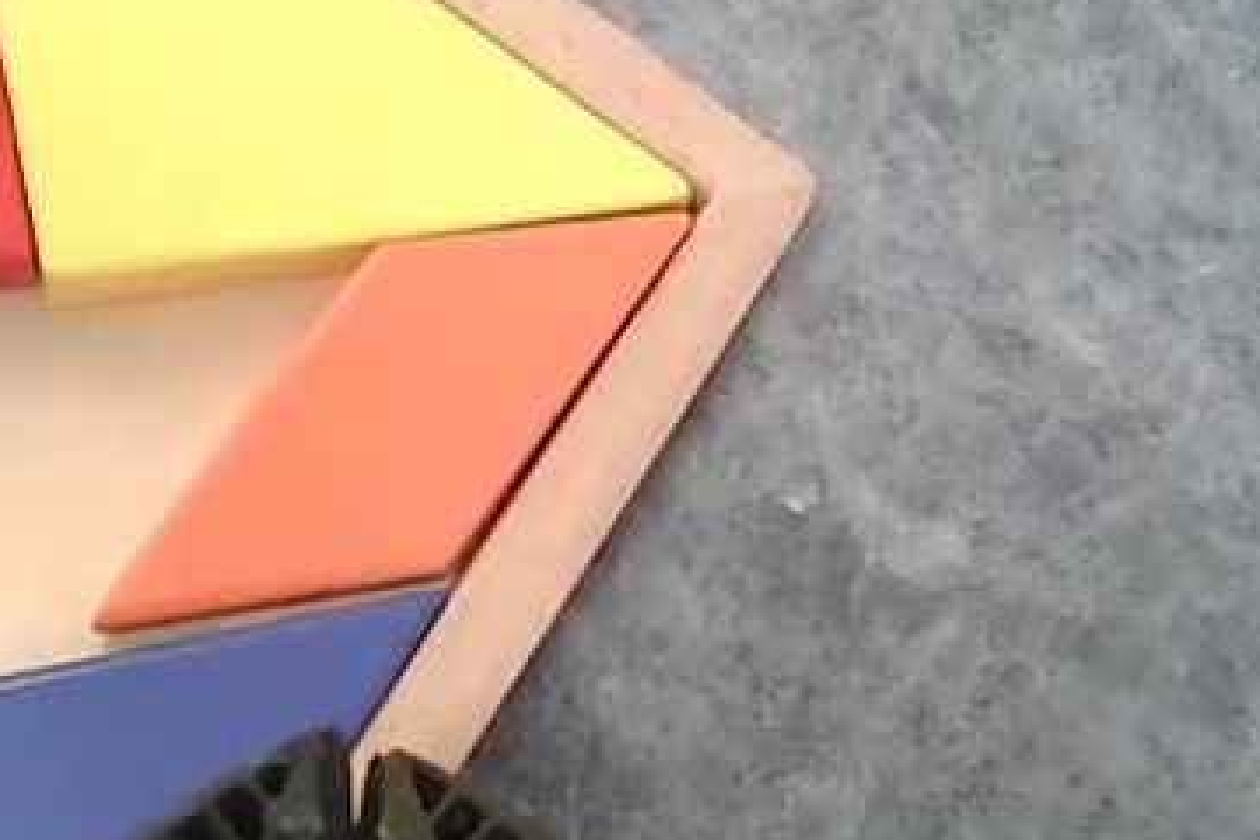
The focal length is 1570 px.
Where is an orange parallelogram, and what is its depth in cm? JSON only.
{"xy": [393, 414], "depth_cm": 16.0}
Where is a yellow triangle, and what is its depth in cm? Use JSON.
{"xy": [218, 29], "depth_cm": 16.2}
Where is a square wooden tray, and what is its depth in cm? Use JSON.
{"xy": [743, 274], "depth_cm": 17.2}
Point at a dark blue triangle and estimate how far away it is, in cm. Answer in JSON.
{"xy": [78, 764], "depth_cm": 14.9}
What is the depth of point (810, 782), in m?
0.17
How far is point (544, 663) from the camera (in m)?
0.17
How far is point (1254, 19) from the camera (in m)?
0.20
